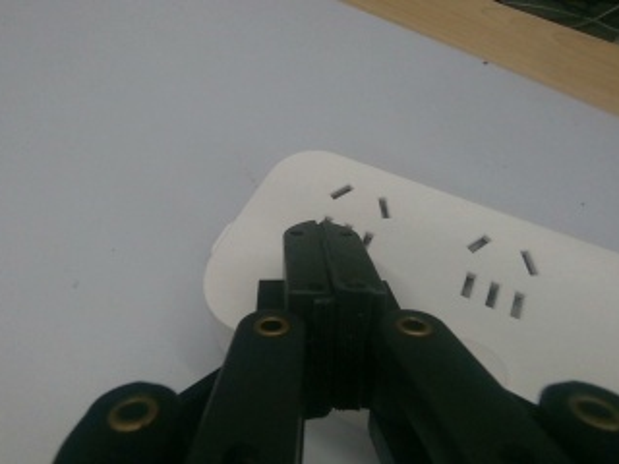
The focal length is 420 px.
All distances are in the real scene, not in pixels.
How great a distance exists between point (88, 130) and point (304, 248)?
149 mm

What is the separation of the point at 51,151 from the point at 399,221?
15.4 cm

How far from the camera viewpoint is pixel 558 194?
177mm

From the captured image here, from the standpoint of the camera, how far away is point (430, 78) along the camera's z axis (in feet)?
0.704

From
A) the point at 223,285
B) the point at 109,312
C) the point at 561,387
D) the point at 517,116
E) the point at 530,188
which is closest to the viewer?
the point at 561,387

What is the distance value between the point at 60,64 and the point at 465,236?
21.7 centimetres

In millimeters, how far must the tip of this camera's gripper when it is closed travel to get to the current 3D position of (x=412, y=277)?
29

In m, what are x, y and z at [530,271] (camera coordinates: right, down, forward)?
(0.060, 0.011, 0.120)

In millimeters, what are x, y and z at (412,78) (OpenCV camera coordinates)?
(51, -77, 215)

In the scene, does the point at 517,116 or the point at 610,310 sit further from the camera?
the point at 517,116

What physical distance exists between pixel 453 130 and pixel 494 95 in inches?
1.32

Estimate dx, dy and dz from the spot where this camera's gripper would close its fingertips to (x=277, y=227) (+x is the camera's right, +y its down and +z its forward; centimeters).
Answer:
(-0.8, -0.8, 0.9)

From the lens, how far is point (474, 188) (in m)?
0.176

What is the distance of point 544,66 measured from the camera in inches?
10.12

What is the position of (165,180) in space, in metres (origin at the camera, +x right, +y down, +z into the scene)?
(-0.060, -0.021, 0.171)

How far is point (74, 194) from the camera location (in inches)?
6.50

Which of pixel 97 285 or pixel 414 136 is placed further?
pixel 414 136

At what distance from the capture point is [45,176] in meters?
0.169

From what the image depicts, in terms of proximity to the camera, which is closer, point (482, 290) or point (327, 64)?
point (482, 290)

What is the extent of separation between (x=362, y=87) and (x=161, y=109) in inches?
3.87

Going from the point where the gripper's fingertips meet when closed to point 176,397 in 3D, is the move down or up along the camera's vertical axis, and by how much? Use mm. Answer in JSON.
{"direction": "down", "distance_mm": 17}

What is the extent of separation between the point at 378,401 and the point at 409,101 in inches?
6.41

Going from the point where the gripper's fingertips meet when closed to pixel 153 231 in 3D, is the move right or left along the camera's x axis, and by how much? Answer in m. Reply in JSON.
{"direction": "left", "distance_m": 0.059}

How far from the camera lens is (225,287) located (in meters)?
0.111

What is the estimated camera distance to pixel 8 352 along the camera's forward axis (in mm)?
128

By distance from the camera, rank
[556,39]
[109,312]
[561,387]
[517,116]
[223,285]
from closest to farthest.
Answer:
1. [561,387]
2. [223,285]
3. [109,312]
4. [517,116]
5. [556,39]

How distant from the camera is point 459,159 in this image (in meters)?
0.185
